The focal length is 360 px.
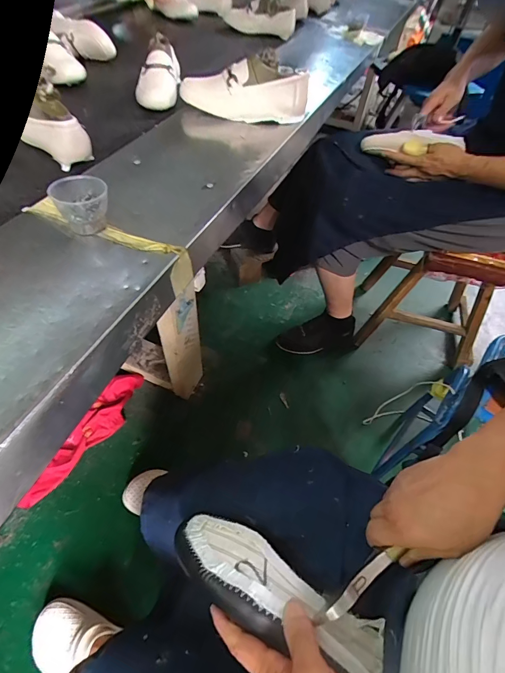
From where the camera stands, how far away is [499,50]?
95.0 cm

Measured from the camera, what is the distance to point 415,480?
1.080 ft

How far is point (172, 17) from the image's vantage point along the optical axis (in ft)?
4.202

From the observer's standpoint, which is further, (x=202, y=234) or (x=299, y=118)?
(x=299, y=118)

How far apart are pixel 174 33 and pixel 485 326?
5.213 ft

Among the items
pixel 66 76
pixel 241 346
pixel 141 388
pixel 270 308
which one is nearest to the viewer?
pixel 66 76

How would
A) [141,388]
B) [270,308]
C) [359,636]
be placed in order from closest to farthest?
[359,636]
[141,388]
[270,308]

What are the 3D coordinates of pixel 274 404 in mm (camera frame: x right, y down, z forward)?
(66, 206, 1085)

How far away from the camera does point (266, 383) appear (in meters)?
1.119

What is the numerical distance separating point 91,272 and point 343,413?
2.833 feet

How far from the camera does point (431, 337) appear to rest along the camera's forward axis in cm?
123.3

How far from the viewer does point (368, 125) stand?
2201 millimetres

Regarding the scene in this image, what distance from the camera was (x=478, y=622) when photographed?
237mm

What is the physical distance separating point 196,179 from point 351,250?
0.498 m

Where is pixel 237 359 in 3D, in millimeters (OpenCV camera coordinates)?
(-48, 75, 1158)

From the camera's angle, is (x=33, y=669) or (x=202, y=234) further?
(x=33, y=669)

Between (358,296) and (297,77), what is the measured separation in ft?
2.811

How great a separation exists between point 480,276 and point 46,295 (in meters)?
0.959

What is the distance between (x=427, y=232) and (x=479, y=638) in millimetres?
772

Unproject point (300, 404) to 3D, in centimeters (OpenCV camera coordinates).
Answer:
(14.7, 20.8, 108.5)

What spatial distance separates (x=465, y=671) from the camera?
0.225m

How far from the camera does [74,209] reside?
431mm

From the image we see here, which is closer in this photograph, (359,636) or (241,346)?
(359,636)
